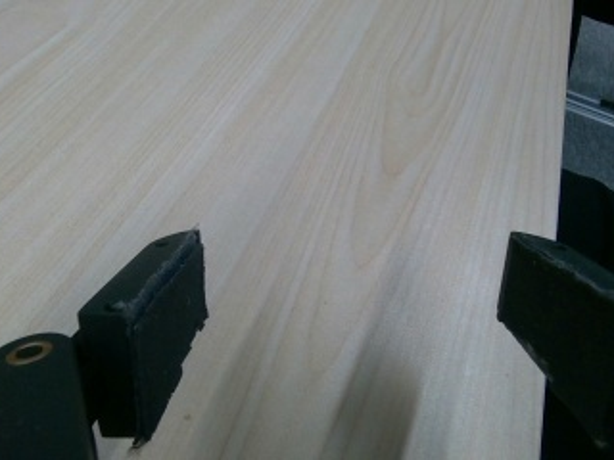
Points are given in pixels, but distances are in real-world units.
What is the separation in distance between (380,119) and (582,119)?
4.219 ft

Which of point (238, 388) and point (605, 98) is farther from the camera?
point (605, 98)

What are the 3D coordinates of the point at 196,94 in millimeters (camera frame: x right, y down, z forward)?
(-47, -57, 178)

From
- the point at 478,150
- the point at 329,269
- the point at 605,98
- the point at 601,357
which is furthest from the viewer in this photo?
the point at 605,98

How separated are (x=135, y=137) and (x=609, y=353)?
161 mm

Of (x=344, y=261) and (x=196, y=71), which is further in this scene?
(x=196, y=71)

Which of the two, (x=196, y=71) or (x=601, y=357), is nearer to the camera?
(x=601, y=357)

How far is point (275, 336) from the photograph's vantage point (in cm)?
13.0

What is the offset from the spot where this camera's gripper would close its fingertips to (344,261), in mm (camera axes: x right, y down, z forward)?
(1, 4, 32)

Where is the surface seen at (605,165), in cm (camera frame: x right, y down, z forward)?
(80.6, -17.3, 109.7)

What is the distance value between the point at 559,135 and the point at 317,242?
13.0 centimetres

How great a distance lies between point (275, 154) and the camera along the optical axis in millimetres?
166

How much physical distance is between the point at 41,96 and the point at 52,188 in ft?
0.155

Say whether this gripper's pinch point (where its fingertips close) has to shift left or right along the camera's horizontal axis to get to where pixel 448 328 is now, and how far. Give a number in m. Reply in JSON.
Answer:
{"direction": "right", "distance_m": 0.035}

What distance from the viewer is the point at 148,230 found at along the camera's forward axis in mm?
143

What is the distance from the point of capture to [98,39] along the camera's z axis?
189mm

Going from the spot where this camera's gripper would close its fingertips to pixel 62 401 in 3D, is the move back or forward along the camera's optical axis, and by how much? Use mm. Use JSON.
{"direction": "back", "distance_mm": 59}

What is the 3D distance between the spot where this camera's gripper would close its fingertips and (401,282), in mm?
38

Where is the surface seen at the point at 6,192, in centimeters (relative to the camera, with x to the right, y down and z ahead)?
(-10.4, -1.3, 14.5)

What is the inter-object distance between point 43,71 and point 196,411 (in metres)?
0.153

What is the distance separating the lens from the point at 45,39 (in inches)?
7.29

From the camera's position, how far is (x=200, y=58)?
18.9cm

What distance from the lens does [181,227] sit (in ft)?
0.477

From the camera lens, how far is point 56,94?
6.68 inches

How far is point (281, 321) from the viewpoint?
0.434 feet

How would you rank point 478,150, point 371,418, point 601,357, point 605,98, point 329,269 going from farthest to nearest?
point 605,98, point 478,150, point 329,269, point 371,418, point 601,357

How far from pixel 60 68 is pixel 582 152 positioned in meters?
1.276
